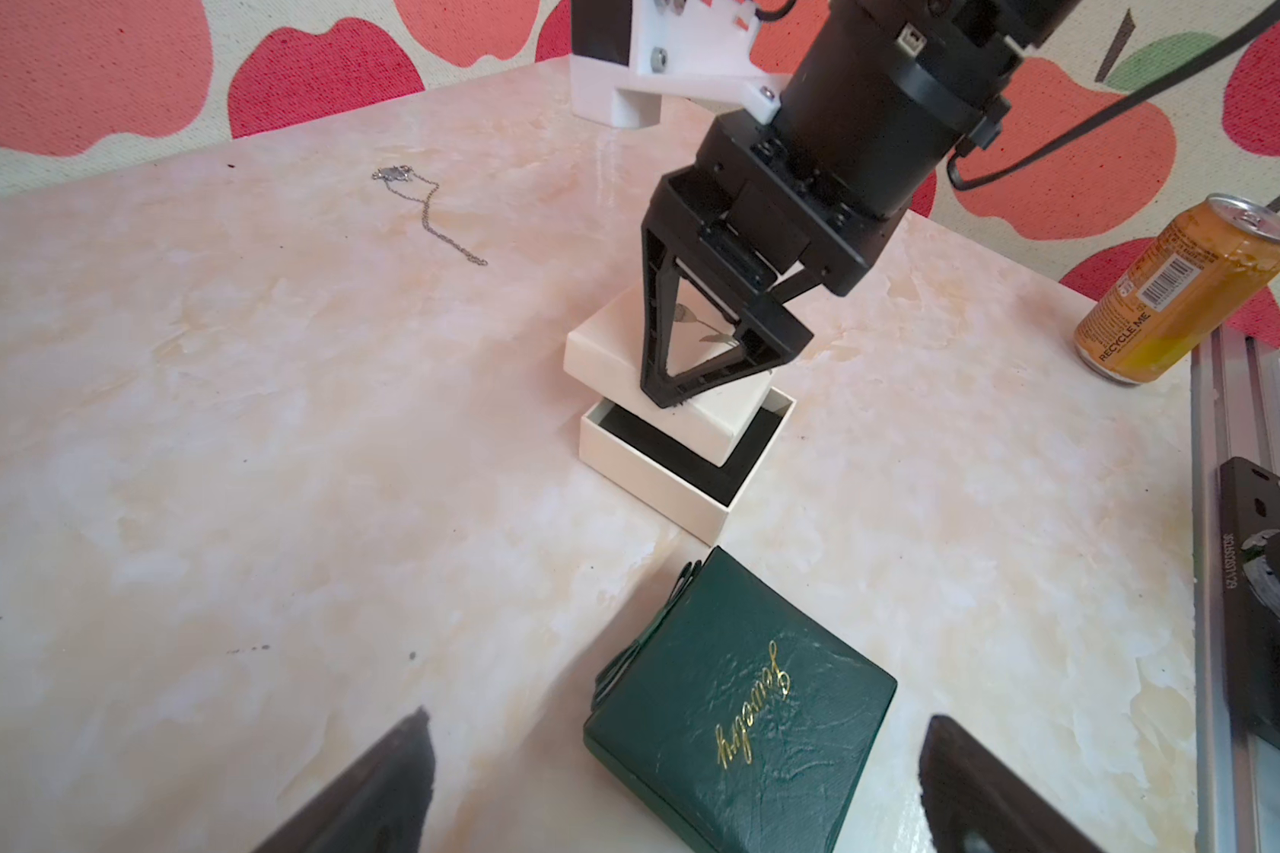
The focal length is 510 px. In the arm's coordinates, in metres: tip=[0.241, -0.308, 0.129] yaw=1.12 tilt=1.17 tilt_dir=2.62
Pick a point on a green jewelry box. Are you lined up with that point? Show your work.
Green jewelry box: pixel (737, 714)
Where the gripper would land if it went straight down: (629, 816)
Offset right in the picture ~ 0.033 m
Offset up in the picture ~ 0.024 m
Picture right, in the arm's axes = (cos(yaw), sin(yaw)) = (cos(1.12), sin(1.12)) = (0.436, 0.900)
Picture up, in the arm's axes = (-sin(yaw), cos(yaw)) = (-0.900, 0.436)
Move = offset right * picture right + offset up * picture up = 0.033 * (0.436, 0.900) + 0.024 * (-0.900, 0.436) = (-0.007, 0.040) m
Goal = tip + move = (0.241, -0.308) + (-0.007, 0.040) = (0.234, -0.268) m
Distance to move = sqrt((-0.007)**2 + 0.040**2) = 0.041 m
Lined up (within 0.02 m)? 0.041 >= 0.02, so no
